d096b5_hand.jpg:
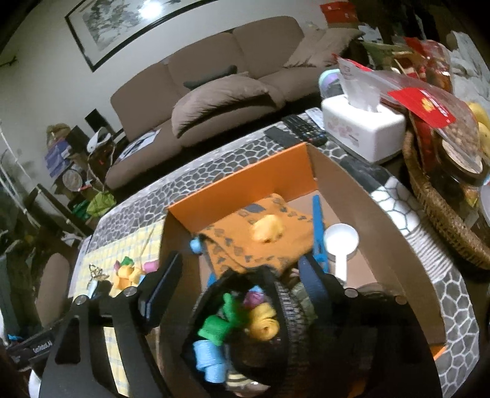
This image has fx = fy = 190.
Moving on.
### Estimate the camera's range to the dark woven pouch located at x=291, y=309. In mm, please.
about 125 mm

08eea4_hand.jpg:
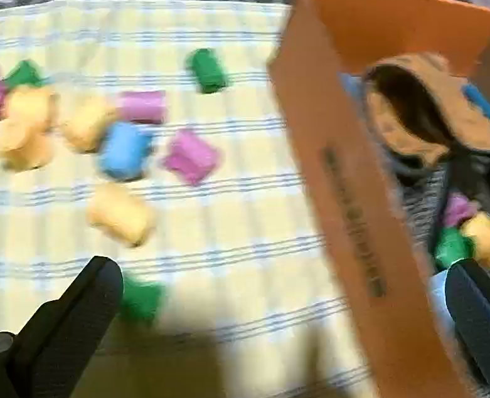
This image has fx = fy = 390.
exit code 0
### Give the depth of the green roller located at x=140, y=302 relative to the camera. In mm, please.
about 200 mm

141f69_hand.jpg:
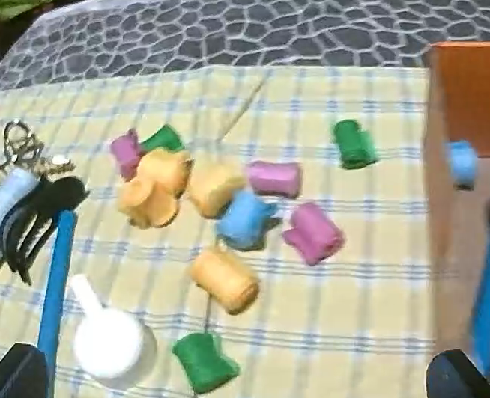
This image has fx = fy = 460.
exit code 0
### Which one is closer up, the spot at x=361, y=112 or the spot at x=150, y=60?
the spot at x=361, y=112

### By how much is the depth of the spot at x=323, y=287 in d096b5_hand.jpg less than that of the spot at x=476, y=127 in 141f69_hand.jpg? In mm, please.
201 mm

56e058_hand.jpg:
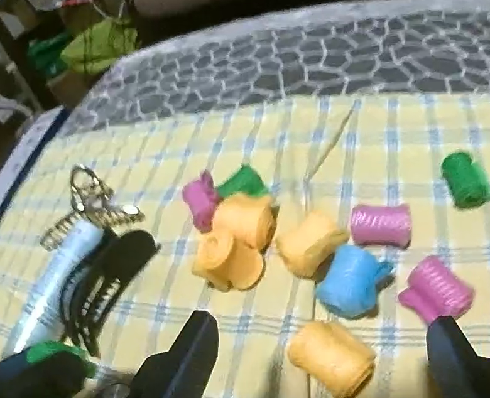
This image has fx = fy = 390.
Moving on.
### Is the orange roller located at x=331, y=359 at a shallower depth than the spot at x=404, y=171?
yep

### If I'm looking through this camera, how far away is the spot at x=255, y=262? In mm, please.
about 213 mm

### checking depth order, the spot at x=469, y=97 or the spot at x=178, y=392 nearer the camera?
the spot at x=178, y=392

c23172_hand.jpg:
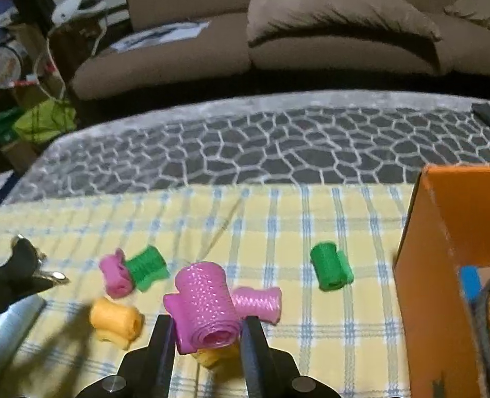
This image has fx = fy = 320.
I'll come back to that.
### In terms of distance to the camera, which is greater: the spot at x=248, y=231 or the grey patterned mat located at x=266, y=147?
the grey patterned mat located at x=266, y=147

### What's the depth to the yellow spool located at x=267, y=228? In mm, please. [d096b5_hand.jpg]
about 231 mm

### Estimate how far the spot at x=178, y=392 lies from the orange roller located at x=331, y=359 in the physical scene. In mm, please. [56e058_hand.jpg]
about 91 mm

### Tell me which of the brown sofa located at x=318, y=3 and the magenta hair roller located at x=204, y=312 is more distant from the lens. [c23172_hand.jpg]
the brown sofa

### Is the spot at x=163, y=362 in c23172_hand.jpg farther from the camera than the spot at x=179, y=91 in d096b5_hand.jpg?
nope

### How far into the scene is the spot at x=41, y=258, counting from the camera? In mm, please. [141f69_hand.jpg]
about 319 mm

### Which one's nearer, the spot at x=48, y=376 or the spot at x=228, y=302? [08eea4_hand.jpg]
the spot at x=48, y=376

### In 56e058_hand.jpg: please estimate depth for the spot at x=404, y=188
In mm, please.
about 224 mm

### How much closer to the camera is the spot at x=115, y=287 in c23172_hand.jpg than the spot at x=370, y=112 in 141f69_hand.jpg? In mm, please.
121 mm

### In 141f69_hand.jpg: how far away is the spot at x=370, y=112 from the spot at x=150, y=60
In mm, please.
about 232 mm

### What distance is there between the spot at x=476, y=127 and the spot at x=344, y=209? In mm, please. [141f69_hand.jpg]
about 106 mm

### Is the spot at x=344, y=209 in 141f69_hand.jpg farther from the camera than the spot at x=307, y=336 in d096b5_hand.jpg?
yep

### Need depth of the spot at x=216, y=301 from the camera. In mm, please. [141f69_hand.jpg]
about 274 mm

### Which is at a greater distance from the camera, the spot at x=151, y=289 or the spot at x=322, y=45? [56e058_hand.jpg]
the spot at x=322, y=45

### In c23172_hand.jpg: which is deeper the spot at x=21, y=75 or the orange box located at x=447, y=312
the spot at x=21, y=75

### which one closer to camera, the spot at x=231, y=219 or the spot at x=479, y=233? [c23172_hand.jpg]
the spot at x=479, y=233

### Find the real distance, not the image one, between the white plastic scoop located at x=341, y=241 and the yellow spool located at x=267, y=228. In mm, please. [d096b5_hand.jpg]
about 95 mm

